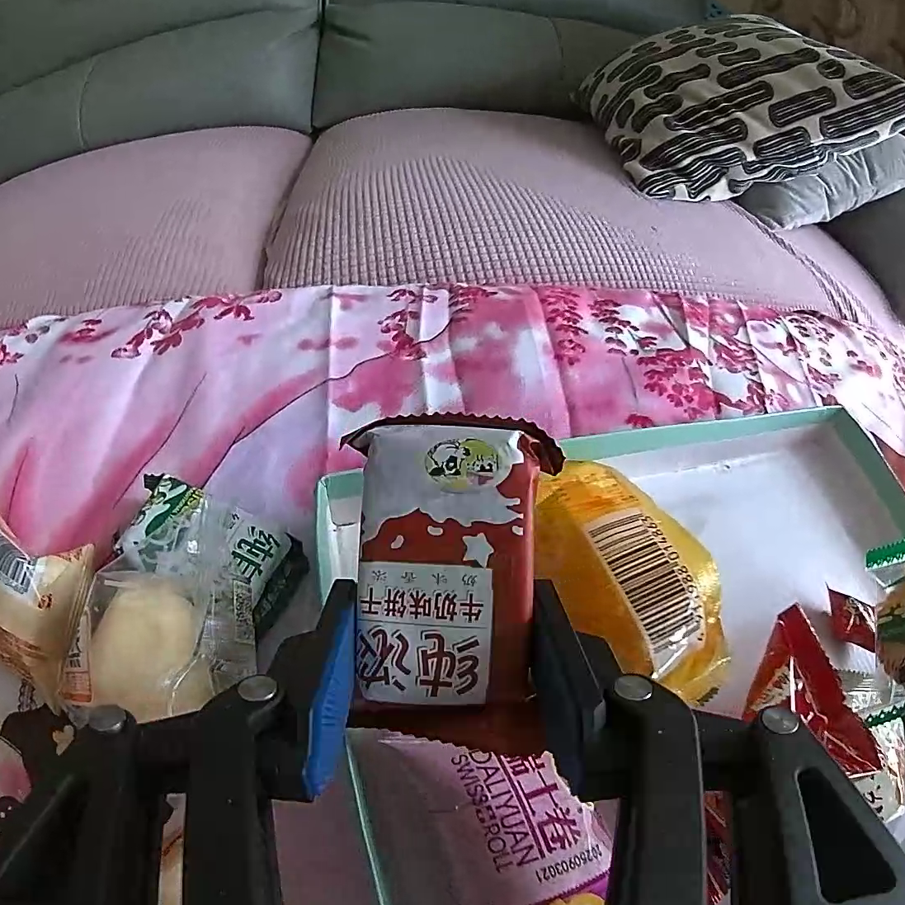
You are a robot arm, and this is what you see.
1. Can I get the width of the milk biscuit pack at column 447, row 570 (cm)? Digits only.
3.8
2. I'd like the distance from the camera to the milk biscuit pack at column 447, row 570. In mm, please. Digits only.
106
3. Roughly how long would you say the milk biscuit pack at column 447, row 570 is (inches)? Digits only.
2.5
